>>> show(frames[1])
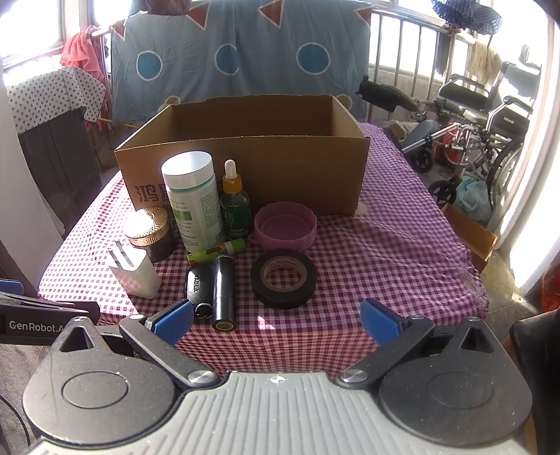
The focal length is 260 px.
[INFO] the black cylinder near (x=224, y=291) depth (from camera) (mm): 225
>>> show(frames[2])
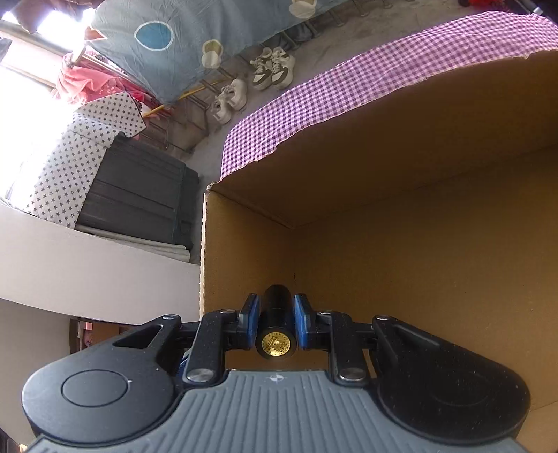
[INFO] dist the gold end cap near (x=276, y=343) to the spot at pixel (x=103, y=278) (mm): 840
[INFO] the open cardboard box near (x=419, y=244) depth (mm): 182
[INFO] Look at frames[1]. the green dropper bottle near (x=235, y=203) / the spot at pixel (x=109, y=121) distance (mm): 1795
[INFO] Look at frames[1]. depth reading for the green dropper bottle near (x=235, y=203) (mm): 263
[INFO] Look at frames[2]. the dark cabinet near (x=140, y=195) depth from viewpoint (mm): 963
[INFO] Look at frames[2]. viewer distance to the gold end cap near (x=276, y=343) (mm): 103
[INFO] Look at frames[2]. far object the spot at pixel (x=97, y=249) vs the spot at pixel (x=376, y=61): spot at pixel (x=97, y=249)
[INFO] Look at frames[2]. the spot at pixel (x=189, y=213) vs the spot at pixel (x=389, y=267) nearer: spot at pixel (x=389, y=267)
